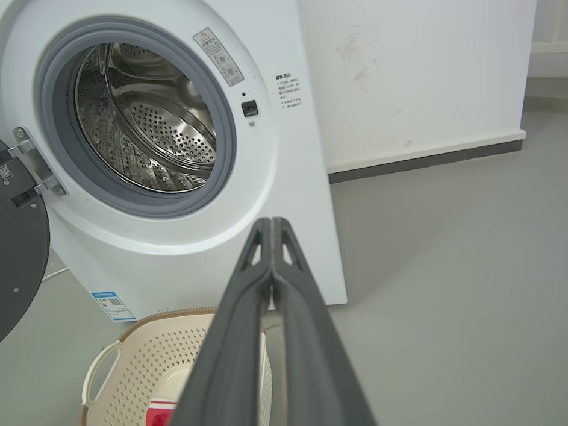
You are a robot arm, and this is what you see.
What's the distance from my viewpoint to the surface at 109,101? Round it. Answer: It's about 78 centimeters away.
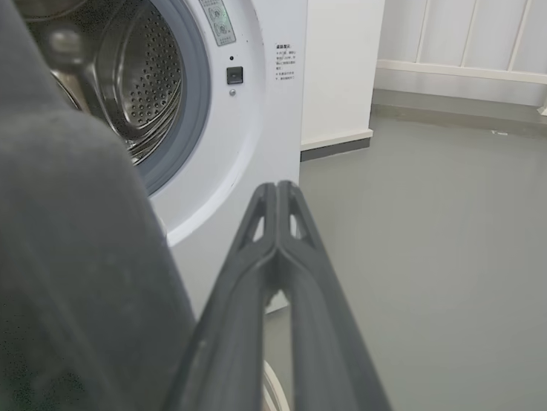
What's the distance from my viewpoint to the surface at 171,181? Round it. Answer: It's about 51 centimeters away.
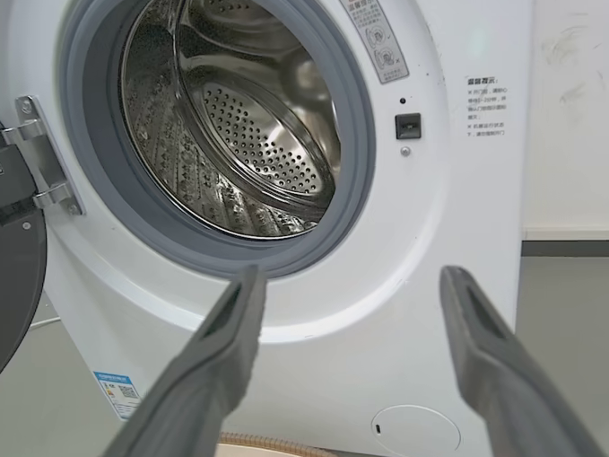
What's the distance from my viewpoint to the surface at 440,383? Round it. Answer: It's about 50 centimeters away.
